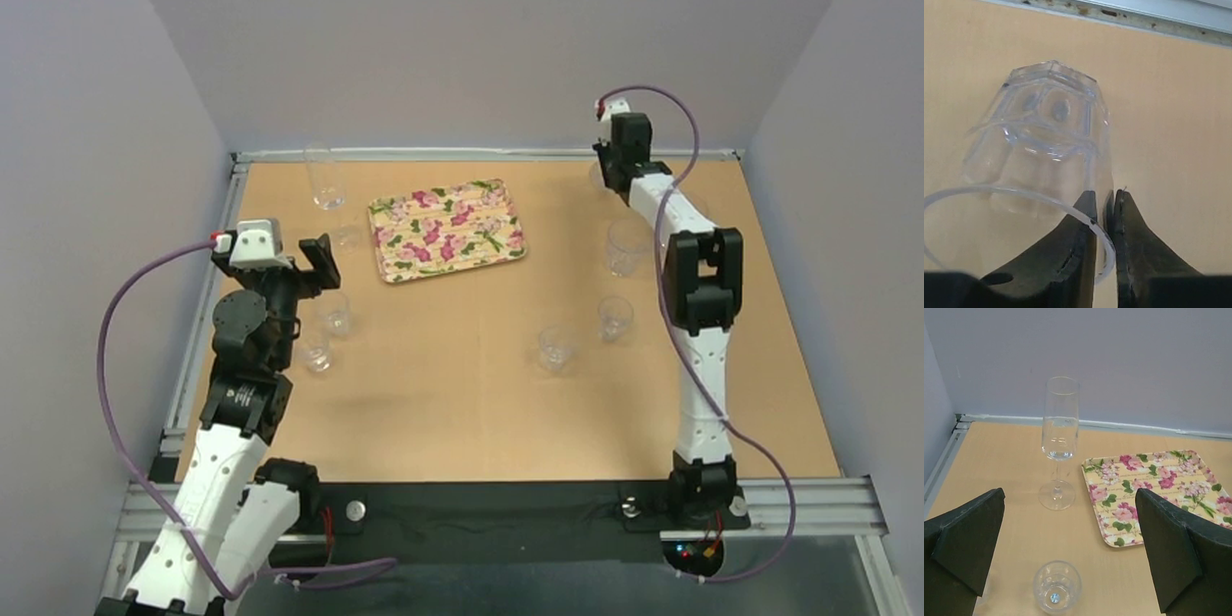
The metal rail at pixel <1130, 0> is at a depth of 24.6 centimeters.
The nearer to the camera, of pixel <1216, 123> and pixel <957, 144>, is pixel <957, 144>.
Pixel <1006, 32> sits 21.3 centimeters from the camera.
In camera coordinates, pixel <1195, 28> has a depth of 25.9 centimeters.
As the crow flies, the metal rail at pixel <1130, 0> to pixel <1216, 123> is 9.3 centimeters.
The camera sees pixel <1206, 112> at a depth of 23.7 centimeters.
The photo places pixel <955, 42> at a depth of 20.7 centimeters.
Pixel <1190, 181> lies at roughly 23.1 centimeters from the camera.
